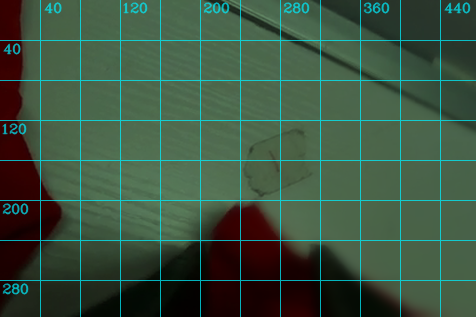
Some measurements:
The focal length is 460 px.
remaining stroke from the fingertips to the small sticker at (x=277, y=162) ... 4.8 cm.
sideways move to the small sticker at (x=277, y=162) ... Right 0.6 cm.
